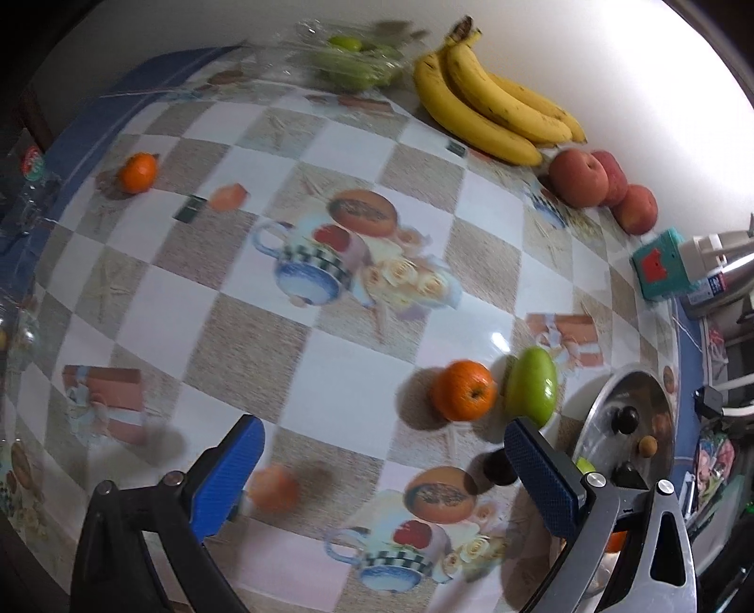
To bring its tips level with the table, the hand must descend four centimetres.
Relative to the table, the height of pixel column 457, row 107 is three centimetres.
